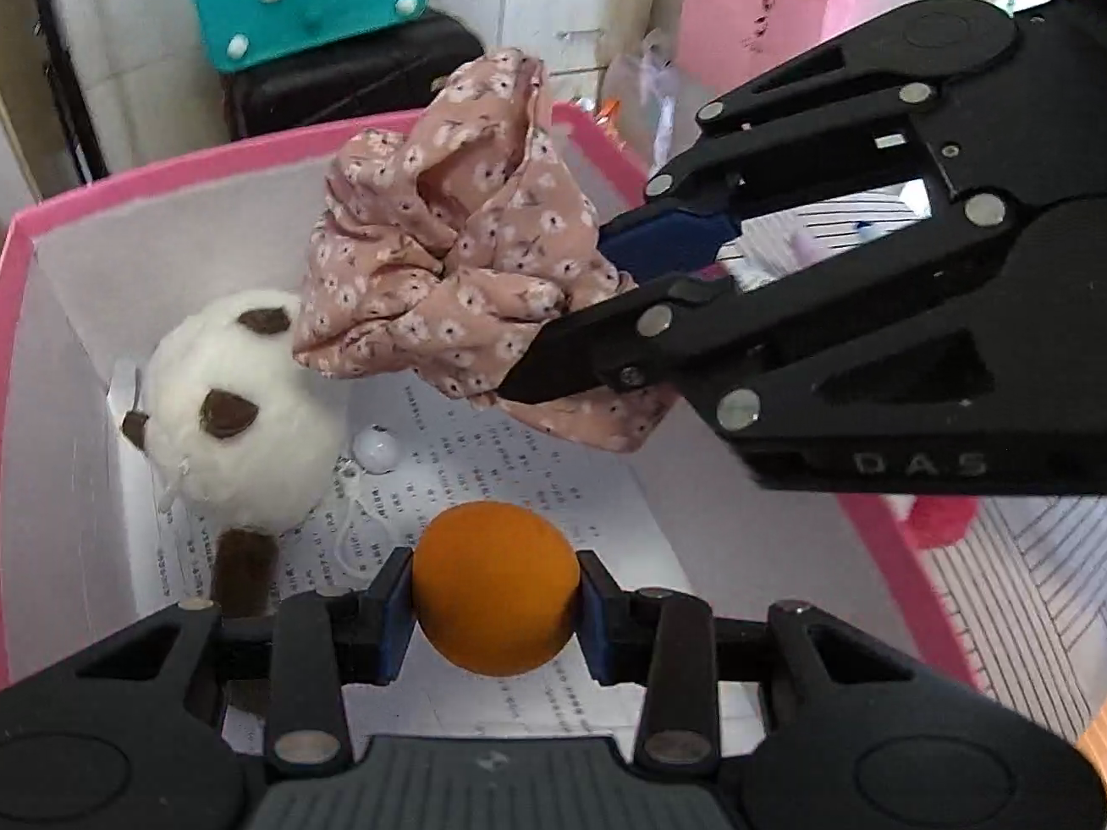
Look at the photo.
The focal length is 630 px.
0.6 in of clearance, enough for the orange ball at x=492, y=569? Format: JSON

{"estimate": false}

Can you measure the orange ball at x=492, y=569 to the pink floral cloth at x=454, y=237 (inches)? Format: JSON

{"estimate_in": 2.7}

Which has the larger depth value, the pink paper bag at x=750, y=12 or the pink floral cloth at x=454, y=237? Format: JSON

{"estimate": "pink paper bag"}

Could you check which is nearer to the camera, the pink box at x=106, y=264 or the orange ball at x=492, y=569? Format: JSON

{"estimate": "orange ball"}

